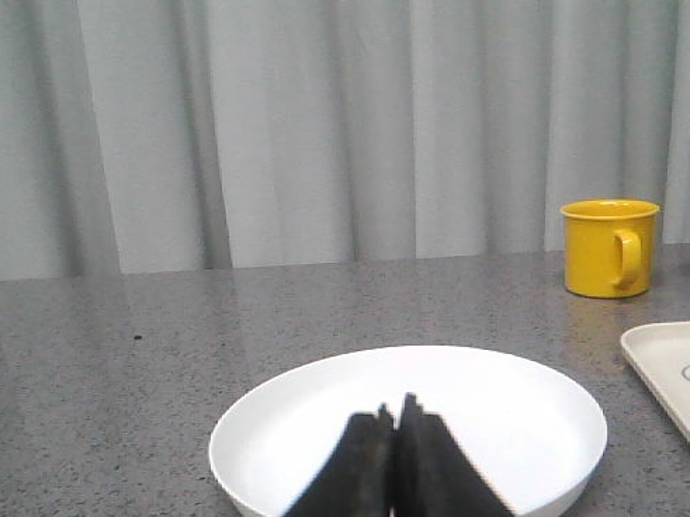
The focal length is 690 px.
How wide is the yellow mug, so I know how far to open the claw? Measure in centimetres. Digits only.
6.5

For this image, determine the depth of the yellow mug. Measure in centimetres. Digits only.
52.8

